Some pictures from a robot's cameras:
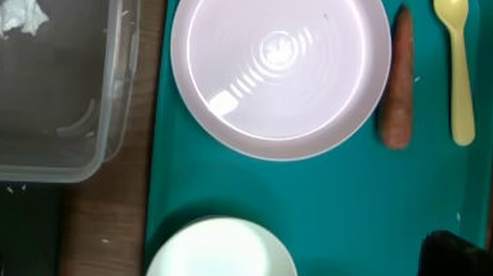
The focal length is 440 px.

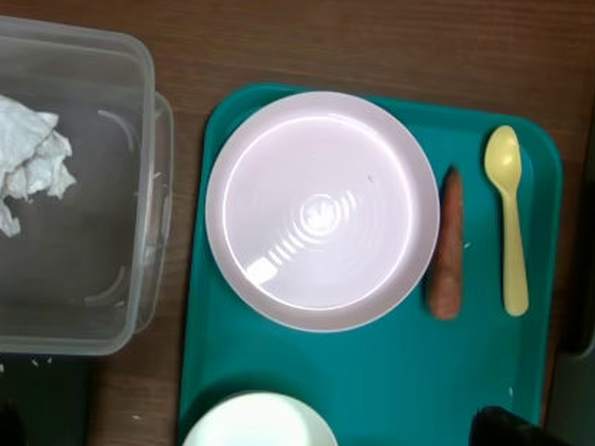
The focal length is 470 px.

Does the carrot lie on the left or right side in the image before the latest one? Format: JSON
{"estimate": "right"}
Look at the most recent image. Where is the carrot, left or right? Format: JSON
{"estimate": "right"}
